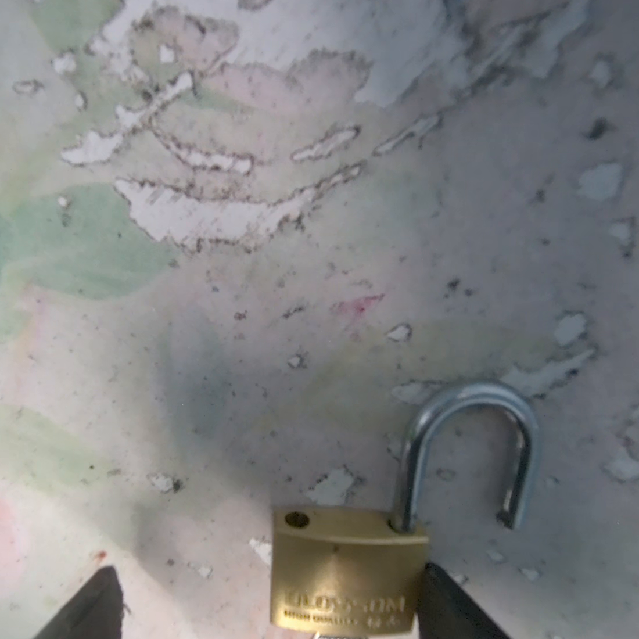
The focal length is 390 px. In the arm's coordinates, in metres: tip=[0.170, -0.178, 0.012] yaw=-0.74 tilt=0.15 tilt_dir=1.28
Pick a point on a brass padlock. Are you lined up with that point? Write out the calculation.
Brass padlock: at (349, 579)
Where the gripper would land: (260, 578)
Gap right in the image ≈ 0.020 m
Gap up in the image ≈ 0.005 m
Image right, in the arm's axes = (cos(yaw), sin(yaw)) = (cos(-0.74), sin(-0.74)) = (0.738, -0.674)
Image up, in the arm's axes = (-sin(yaw), cos(yaw)) = (0.674, 0.738)
Move = gap right × image right + gap up × image up = 0.020 × (0.738, -0.674) + 0.005 × (0.674, 0.738) = (0.018, -0.010) m
Target = tip + move = (0.170, -0.178) + (0.018, -0.010) = (0.188, -0.188) m
Length of the move = √(0.018² + (-0.010)²) = 0.021 m
Lined up (within 0.02 m)? 0.021 ≥ 0.02, so no
